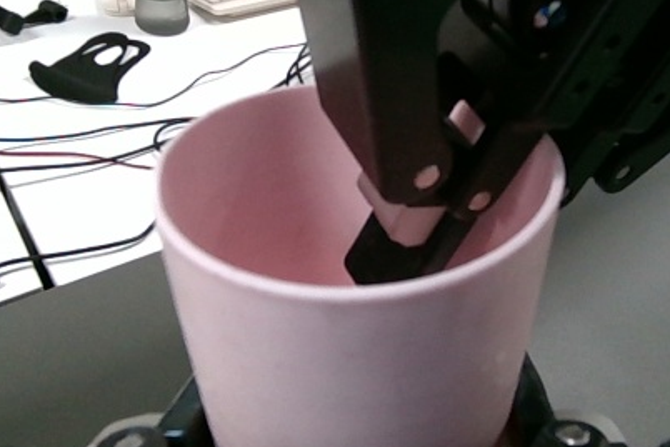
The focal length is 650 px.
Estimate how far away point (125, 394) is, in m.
0.52
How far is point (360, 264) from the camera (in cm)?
14.5
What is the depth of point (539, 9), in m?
0.10
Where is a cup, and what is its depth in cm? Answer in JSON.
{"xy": [357, 401], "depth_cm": 9.3}
